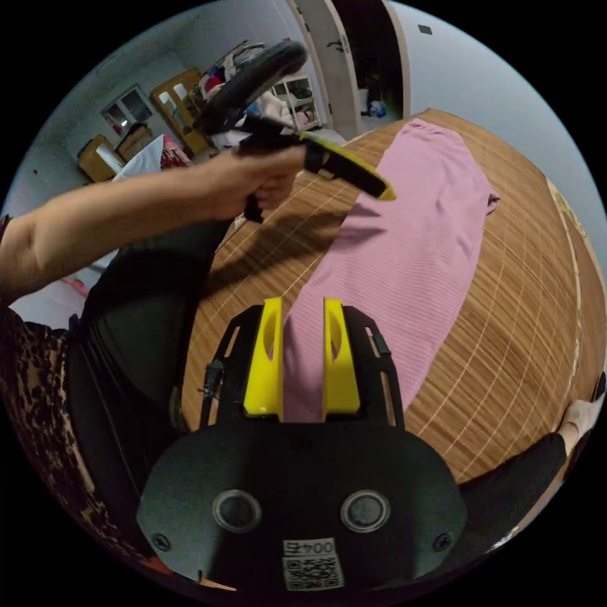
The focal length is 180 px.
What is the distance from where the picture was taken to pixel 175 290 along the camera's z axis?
257mm

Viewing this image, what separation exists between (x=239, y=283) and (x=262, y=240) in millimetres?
89

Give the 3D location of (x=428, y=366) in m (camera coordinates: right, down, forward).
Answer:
(0.145, 0.068, 0.173)

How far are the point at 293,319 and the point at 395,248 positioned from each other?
0.174 meters

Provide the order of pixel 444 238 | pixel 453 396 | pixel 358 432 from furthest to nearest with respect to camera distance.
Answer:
pixel 444 238, pixel 453 396, pixel 358 432

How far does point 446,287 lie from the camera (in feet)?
0.638

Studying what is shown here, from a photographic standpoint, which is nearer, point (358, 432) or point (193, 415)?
point (358, 432)

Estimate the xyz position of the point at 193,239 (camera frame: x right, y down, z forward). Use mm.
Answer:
(-205, -127, 272)

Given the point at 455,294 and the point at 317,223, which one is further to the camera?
the point at 317,223

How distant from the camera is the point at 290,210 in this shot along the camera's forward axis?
30.9cm

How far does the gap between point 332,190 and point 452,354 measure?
1.142 ft

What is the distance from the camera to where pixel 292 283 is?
0.261 metres

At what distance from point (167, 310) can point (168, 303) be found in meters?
0.012

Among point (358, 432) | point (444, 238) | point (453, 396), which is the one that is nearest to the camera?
point (358, 432)

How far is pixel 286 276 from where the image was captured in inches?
10.50

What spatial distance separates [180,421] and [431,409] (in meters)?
0.415

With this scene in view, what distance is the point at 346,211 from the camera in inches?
11.06

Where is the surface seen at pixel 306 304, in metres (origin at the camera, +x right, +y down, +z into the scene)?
(0.000, -0.006, 0.233)

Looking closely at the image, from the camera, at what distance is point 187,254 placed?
0.268 m

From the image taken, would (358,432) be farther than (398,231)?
No

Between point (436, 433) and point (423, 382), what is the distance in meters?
0.075

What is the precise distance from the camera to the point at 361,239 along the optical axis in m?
0.243

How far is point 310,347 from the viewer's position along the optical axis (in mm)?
214
